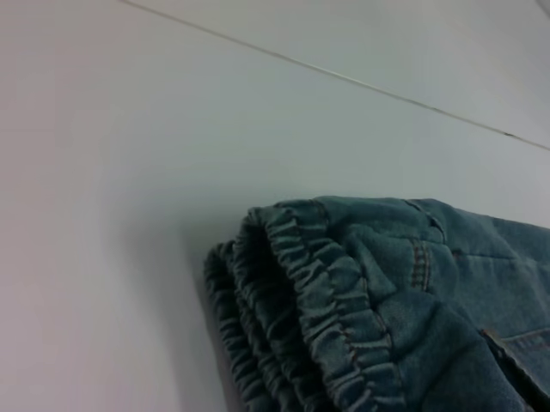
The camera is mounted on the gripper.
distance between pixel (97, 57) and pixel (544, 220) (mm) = 379
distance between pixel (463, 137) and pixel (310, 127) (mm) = 187
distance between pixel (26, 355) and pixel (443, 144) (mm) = 360
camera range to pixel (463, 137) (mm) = 466
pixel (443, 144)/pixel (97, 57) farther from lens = pixel (443, 144)
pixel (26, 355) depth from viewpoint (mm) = 176
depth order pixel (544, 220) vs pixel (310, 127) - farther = pixel (544, 220)
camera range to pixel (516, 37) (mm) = 778
